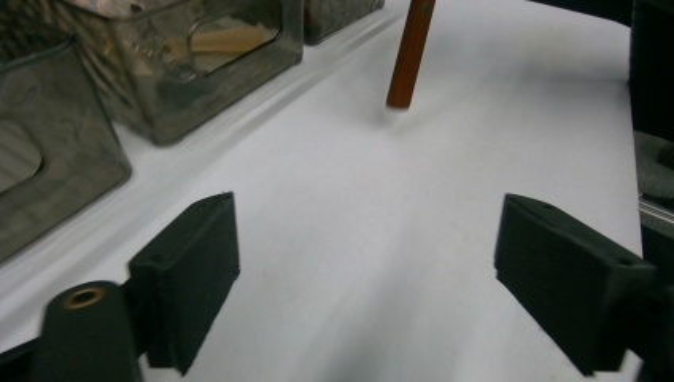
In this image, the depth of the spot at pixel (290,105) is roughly 25cm.
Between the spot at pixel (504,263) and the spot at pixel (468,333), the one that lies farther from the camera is the spot at pixel (468,333).
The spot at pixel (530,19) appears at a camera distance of 42cm.
